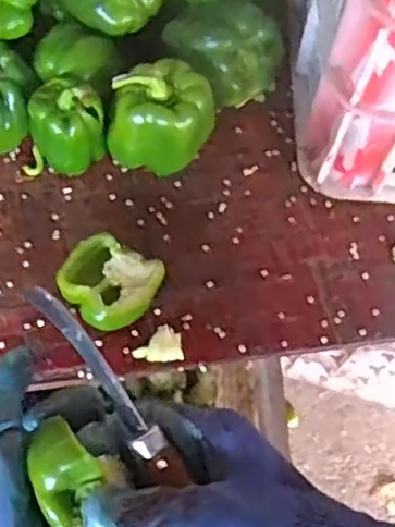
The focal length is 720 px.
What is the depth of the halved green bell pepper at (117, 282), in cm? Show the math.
Endpoints: (64, 260), (150, 306)
Actual size ≈ 7.3 cm
Size in pixels = √((150 − 64)² + (306 − 260)²) = 98 px
Distance from the camera = focal length × actual size ÷ size in pixels = 720 × 7.3 ÷ 98 = 53.6 cm
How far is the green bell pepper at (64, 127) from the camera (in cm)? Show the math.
Endpoints: (64, 76), (64, 175)
Actual size ≈ 7.9 cm
Size in pixels = 175 − 76 = 99 px
Distance from the camera = focal length × actual size ÷ size in pixels = 720 × 7.9 ÷ 99 = 57.5 cm
